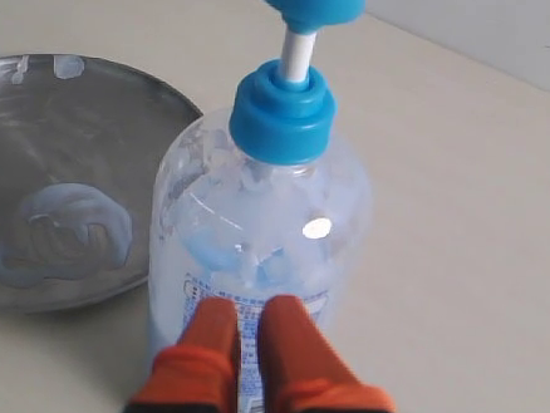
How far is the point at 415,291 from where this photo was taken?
0.439 meters

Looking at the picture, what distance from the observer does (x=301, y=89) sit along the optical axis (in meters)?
0.202

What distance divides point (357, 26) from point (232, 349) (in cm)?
62.0

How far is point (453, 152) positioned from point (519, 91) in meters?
0.140

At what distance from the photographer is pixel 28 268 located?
15.50 inches

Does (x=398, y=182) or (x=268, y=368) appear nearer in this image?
(x=268, y=368)

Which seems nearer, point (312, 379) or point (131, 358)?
point (312, 379)

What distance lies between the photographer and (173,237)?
231mm

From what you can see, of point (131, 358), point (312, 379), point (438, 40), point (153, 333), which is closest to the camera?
point (312, 379)

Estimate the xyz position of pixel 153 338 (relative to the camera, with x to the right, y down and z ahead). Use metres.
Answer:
(-0.056, 0.061, 0.288)

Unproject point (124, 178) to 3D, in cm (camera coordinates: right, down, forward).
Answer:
(-11.3, -2.1, 46.1)

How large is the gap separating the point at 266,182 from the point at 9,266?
247 millimetres

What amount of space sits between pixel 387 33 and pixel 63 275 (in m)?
0.446

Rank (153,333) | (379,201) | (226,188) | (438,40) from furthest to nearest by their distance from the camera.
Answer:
(438,40)
(379,201)
(153,333)
(226,188)

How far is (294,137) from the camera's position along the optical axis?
20.3cm

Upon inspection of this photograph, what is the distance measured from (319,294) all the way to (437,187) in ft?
1.013

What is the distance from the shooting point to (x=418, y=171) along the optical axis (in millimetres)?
527

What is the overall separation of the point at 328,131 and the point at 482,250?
0.304m

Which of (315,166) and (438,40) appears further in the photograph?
(438,40)

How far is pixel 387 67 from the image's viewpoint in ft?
2.062

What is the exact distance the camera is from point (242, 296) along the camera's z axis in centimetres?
22.4

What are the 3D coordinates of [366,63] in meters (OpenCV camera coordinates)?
(0.092, -0.145, 0.628)

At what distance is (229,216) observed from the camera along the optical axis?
0.218 meters
